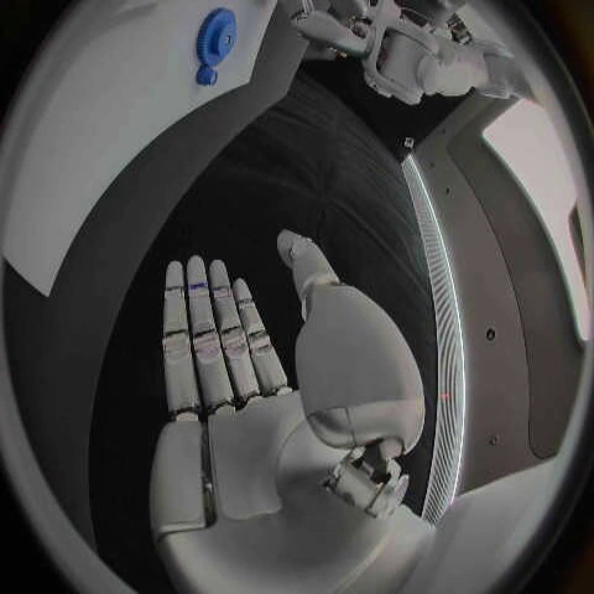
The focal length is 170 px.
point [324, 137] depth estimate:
1054 mm
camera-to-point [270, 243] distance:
632 mm
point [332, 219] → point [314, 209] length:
110 mm
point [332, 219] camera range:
838 mm
